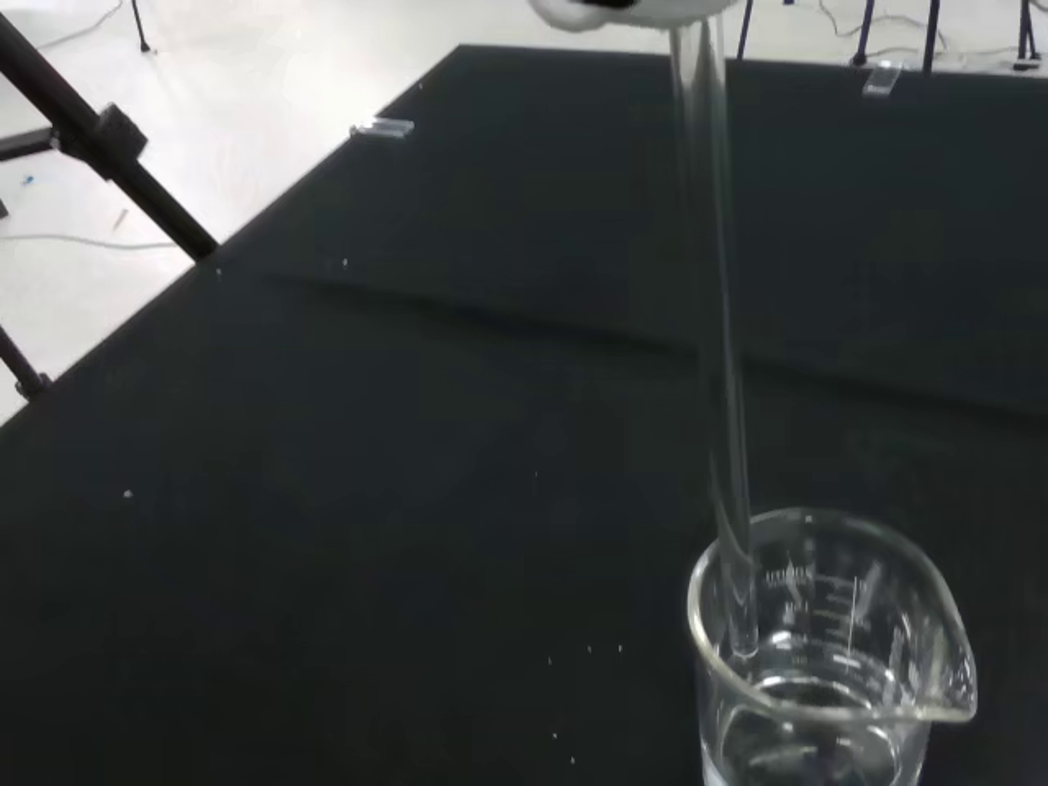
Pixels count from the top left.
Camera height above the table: 32 cm
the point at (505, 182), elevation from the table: 0 cm
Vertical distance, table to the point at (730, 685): 9 cm
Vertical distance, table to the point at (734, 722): 7 cm
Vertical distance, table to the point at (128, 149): 6 cm
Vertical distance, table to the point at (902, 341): 0 cm
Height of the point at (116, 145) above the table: 7 cm
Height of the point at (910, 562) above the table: 9 cm
